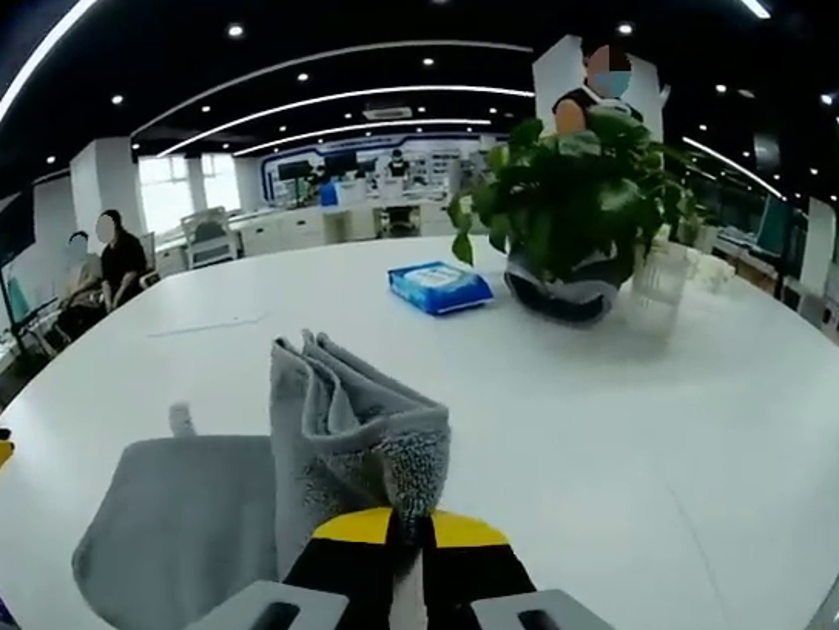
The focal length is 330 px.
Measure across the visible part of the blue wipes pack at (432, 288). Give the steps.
Real size ≈ 14.8 cm
Edge pixels: (397, 295), (487, 279)
Size in the image = √((487 − 397)² + (295 − 279)²) = 91 px
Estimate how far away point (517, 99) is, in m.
4.02
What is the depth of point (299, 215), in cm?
249.3
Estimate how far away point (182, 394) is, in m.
0.34
